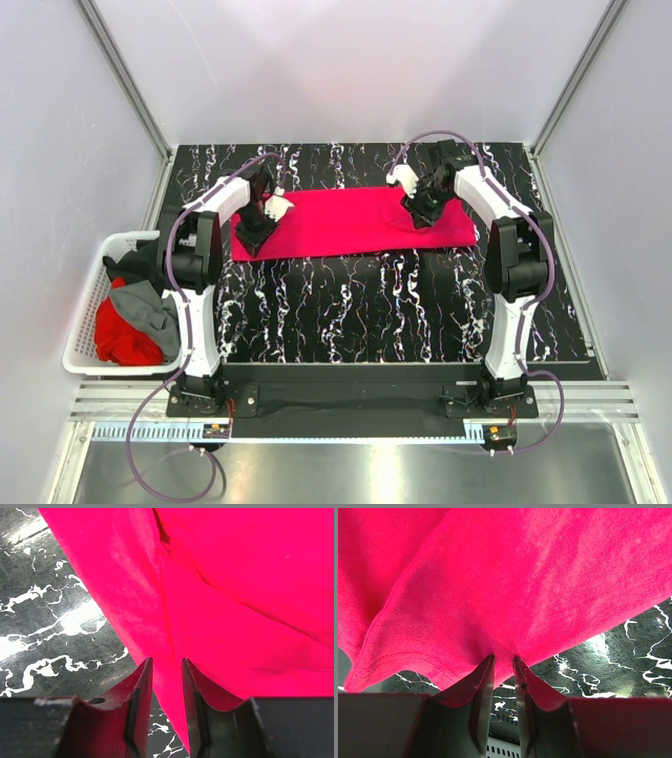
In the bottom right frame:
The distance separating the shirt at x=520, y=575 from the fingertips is 7 cm.
